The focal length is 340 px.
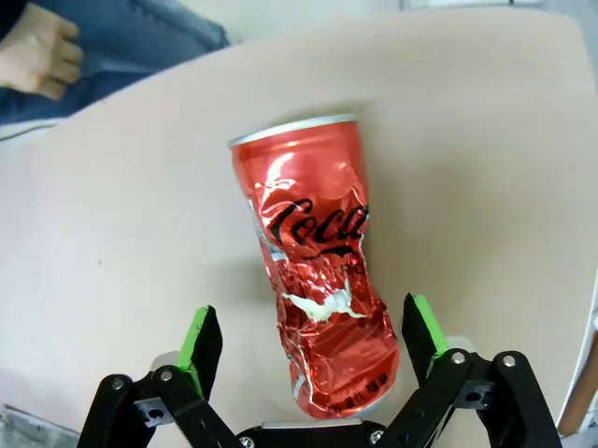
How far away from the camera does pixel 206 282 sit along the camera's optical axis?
18.9 cm

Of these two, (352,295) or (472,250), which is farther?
(472,250)

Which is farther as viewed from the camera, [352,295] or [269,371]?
[269,371]

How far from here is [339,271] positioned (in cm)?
12.6

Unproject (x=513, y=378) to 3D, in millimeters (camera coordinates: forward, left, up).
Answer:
(81, -64, -44)

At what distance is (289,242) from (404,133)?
0.247 feet

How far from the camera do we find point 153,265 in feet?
0.632

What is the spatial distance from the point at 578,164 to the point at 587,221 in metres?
0.033

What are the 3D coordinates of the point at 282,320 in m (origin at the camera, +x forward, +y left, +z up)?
(0.142, 0.007, -0.038)

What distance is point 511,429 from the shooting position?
0.071m

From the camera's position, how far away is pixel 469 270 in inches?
6.30

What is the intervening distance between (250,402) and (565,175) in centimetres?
23.8

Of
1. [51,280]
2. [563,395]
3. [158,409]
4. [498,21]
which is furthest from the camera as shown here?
[51,280]

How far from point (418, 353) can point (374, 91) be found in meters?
0.113

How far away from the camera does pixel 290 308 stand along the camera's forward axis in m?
0.135

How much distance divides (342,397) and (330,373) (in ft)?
0.043

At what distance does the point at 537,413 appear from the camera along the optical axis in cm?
6.6

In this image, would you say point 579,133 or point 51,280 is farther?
point 51,280

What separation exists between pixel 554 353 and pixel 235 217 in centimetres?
21.4

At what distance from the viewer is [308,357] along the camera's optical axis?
5.33 inches

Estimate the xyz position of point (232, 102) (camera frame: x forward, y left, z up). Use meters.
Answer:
(0.156, 0.033, 0.063)

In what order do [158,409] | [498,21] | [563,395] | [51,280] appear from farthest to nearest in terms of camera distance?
[51,280], [563,395], [498,21], [158,409]

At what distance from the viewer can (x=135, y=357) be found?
222 mm
